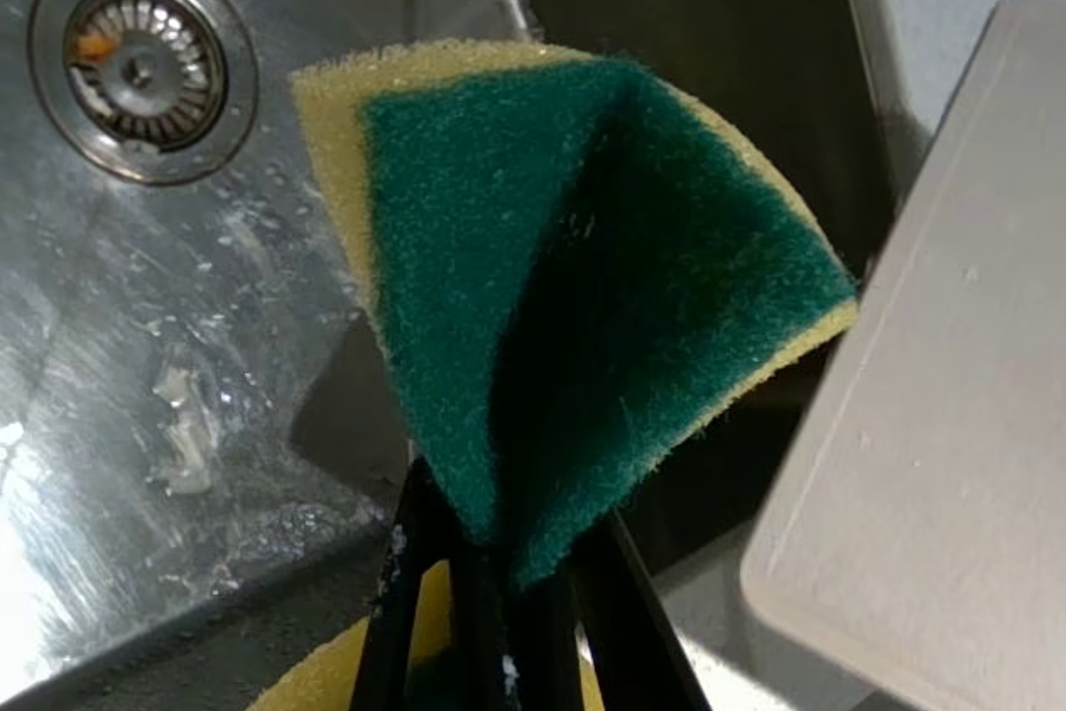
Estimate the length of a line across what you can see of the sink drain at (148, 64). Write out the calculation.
Real span ≈ 11.3 cm
Opposite edges: (31, 64), (254, 64)
Span in pixels = 254 - 31 = 223 px
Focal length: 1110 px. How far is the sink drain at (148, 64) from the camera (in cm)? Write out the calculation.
Depth = focal length × real span / span in pixels = 1110 × 11.3 / 223 = 56.2 cm
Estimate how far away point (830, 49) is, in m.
0.509
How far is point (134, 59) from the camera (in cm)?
54.3
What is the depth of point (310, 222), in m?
0.590
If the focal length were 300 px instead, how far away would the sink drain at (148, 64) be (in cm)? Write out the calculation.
Depth = focal length × real span / span in pixels = 300 × 11.3 / 223 = 15.2 cm
